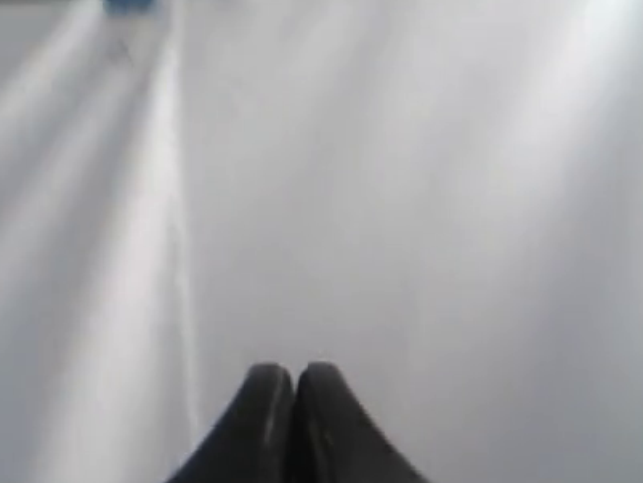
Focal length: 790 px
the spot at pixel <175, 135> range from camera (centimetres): 48.2
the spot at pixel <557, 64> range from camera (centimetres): 47.5
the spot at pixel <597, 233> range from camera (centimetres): 42.1
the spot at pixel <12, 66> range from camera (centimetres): 48.7
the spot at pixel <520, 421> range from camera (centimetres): 37.9
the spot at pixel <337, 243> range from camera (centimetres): 43.6
